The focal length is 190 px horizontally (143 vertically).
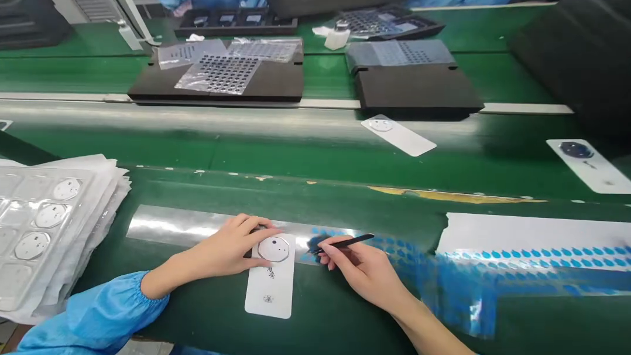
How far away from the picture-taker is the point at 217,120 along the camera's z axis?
462mm

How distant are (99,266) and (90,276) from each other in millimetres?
27

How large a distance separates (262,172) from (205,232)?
208 millimetres

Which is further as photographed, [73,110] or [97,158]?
[73,110]

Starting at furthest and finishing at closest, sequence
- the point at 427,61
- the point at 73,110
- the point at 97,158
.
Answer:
1. the point at 427,61
2. the point at 73,110
3. the point at 97,158

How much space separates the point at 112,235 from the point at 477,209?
0.722 m

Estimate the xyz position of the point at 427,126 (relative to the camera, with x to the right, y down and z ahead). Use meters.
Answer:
(0.254, -0.165, 0.609)

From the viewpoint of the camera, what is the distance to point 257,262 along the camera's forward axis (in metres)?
0.288

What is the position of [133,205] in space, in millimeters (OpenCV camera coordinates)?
(-379, 81, 291)

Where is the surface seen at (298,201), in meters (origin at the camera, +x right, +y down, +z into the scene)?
(-0.034, 0.064, 0.394)

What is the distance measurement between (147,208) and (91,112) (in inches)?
18.84

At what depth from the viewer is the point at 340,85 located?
2.353 ft

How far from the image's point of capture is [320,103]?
59.7 cm

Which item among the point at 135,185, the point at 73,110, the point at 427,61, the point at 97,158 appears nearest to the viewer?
the point at 97,158

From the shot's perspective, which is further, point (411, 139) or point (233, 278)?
point (411, 139)

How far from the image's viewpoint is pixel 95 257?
22.6 cm

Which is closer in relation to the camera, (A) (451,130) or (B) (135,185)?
(B) (135,185)

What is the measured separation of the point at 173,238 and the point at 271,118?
0.454 meters

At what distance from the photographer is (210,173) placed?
0.376 meters

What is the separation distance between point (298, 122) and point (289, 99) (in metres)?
0.097

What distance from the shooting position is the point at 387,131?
0.565 meters

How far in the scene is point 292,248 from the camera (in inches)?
13.19

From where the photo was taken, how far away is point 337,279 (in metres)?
0.350
